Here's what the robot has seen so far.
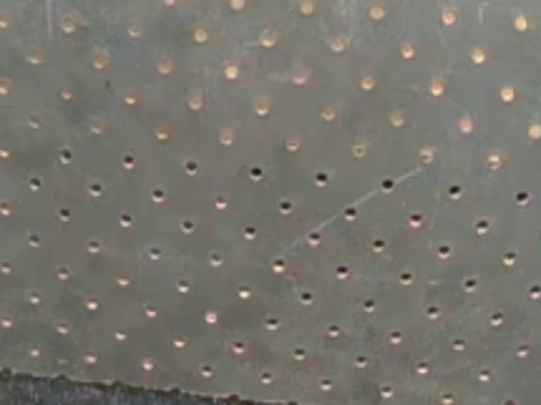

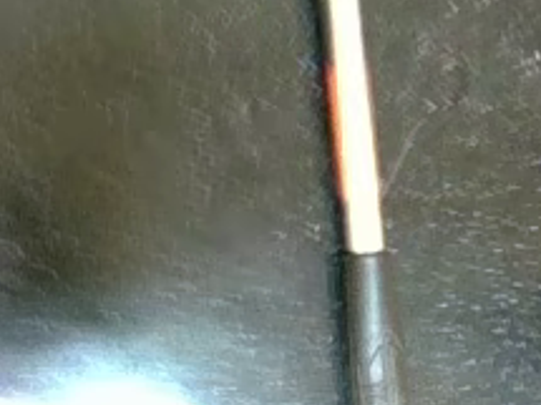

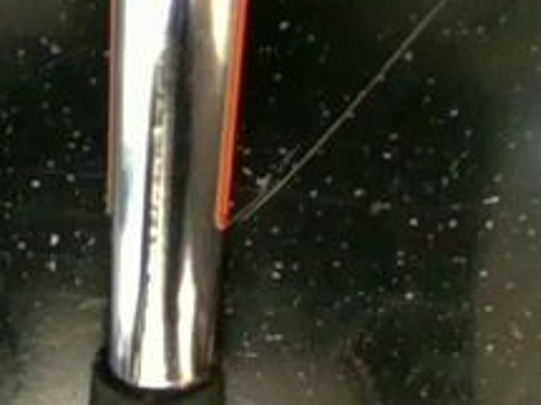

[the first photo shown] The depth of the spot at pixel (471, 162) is 0.331 m.
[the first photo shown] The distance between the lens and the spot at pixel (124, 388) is 0.370 m.
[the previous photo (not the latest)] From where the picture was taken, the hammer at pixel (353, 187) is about 0.236 m away.
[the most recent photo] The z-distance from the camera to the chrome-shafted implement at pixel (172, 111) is 0.069 m.
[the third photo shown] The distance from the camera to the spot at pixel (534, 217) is 0.081 m.
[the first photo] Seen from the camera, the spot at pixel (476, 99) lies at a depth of 0.325 m.
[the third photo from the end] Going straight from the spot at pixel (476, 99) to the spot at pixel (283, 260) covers 0.098 m.
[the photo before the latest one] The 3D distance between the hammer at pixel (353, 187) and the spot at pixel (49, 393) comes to 0.101 m.
